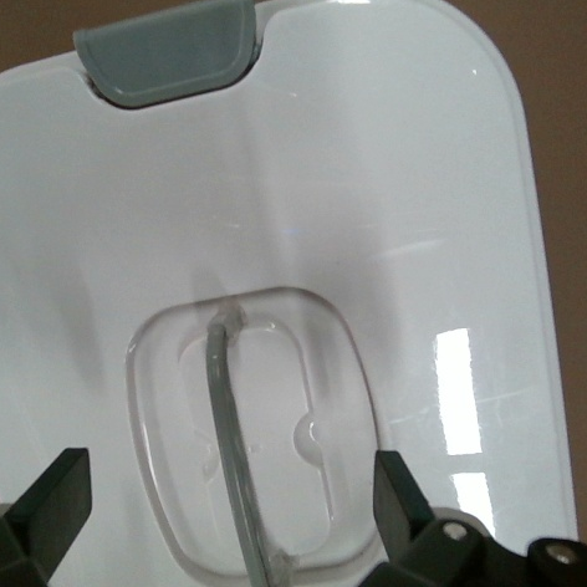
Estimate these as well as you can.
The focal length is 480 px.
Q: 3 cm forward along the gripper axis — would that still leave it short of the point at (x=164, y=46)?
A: No
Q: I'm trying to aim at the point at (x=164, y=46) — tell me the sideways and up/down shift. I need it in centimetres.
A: Getting the TCP in line with the point at (x=164, y=46) takes 2.4 cm left and 14.7 cm up.
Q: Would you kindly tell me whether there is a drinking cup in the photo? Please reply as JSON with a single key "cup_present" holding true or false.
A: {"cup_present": false}
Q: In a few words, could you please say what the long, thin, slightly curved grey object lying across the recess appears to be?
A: A grey carrying handle
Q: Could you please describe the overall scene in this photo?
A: A glossy white plastic surface with a rounded corner fills most of the view, set against a brown background. It has a recessed area crossed by a grey bar, and a grey tab sits at its upper edge. Black gripper fingers reach in from the bottom of the photo, and bright light reflects off the right side of the surface.
